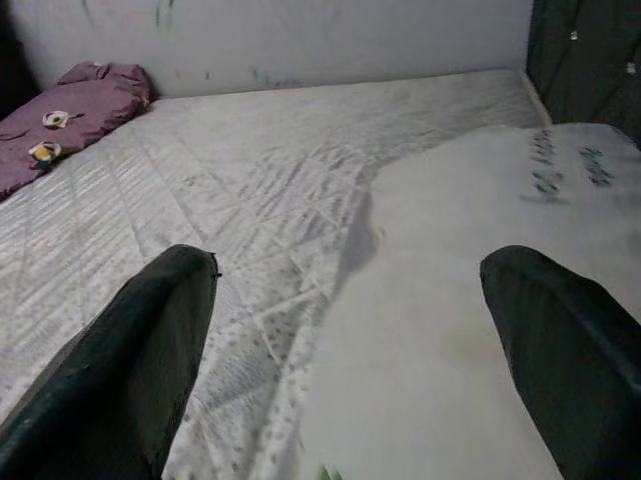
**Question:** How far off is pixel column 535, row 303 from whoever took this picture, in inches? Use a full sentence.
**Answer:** The camera is separated from pixel column 535, row 303 by 3.2 inches.

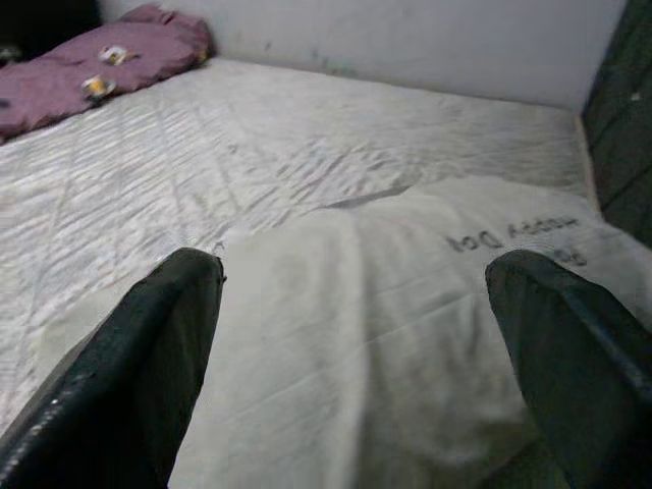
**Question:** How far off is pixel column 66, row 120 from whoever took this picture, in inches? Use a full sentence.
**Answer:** The camera is separated from pixel column 66, row 120 by 40.5 inches.

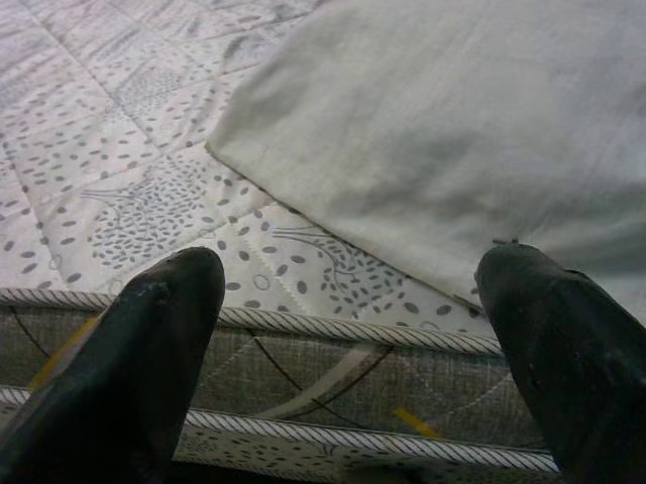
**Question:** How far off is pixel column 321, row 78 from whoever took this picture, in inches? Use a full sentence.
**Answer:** The camera is separated from pixel column 321, row 78 by 10.0 inches.

